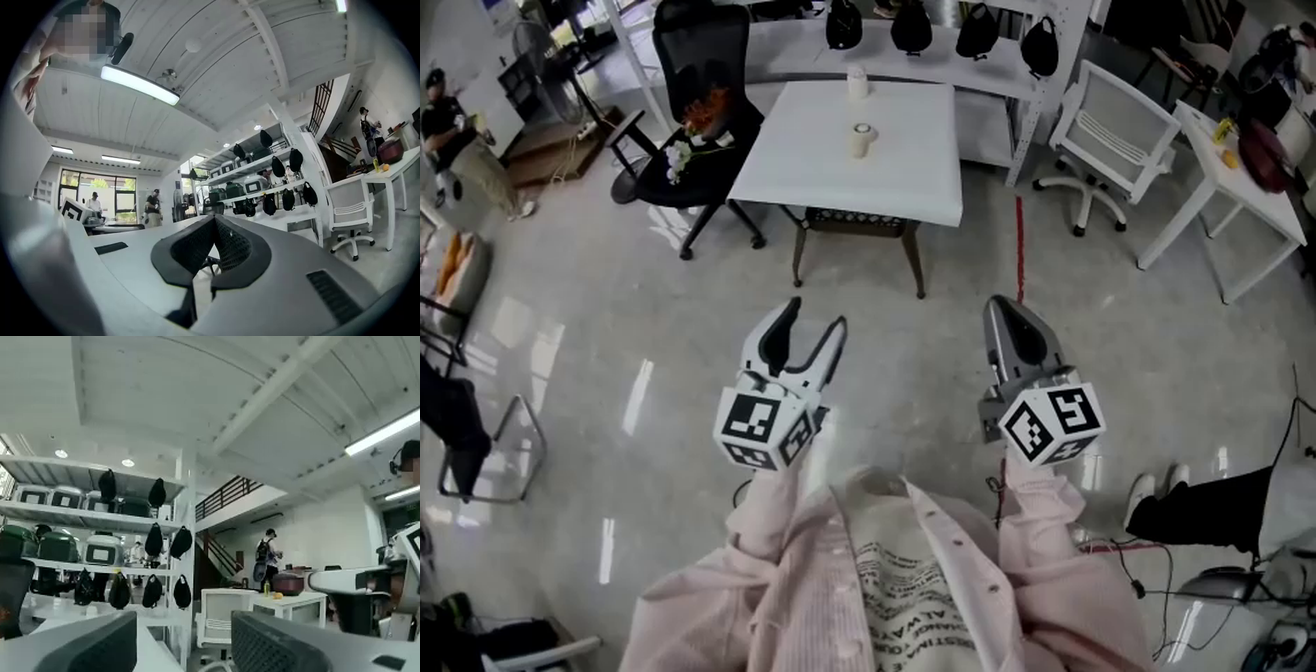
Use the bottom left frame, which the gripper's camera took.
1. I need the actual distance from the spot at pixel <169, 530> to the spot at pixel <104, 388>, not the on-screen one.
1.79 m or so.
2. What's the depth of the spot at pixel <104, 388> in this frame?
Maybe 1.63 m.
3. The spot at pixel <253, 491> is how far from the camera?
Roughly 4.79 m from the viewpoint.
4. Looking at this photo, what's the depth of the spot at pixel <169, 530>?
The camera is 1.61 m from the spot at pixel <169, 530>.
